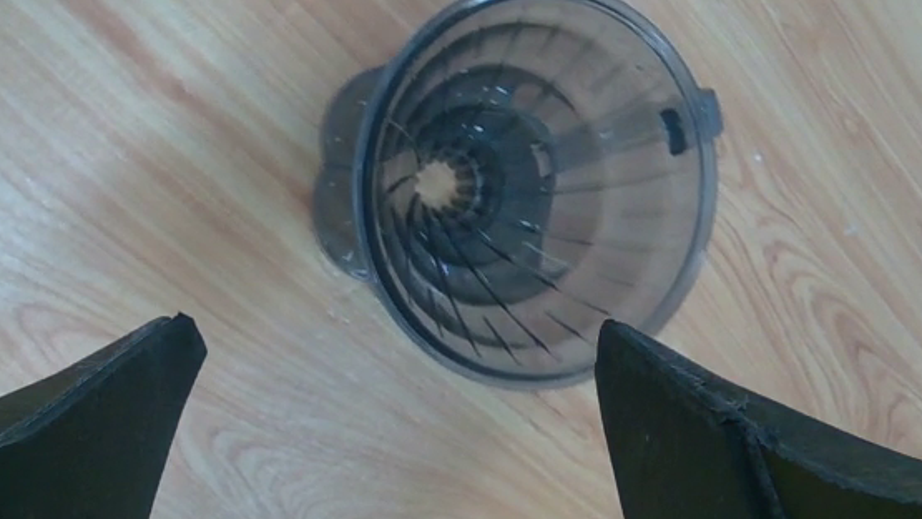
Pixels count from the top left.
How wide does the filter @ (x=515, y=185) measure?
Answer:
approx. 10.4cm
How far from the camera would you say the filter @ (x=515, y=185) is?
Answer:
approx. 25.0cm
